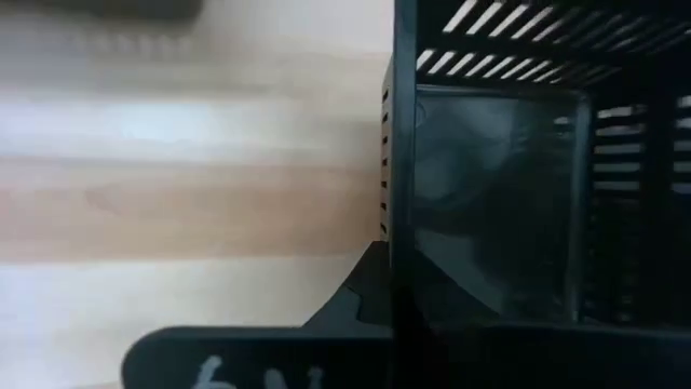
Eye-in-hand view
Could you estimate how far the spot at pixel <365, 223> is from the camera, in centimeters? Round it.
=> 15
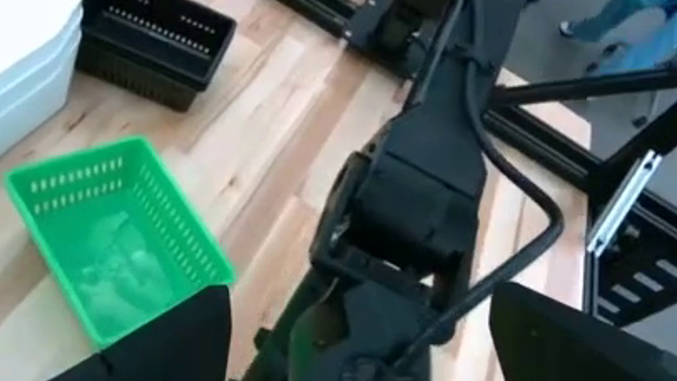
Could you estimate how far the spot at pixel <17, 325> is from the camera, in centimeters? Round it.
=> 38
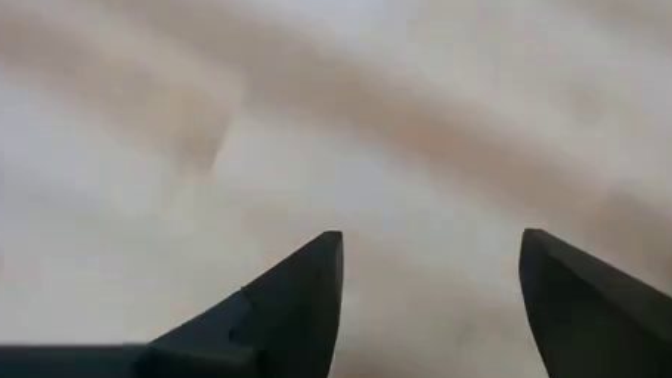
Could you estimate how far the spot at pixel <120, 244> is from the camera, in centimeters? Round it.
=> 26
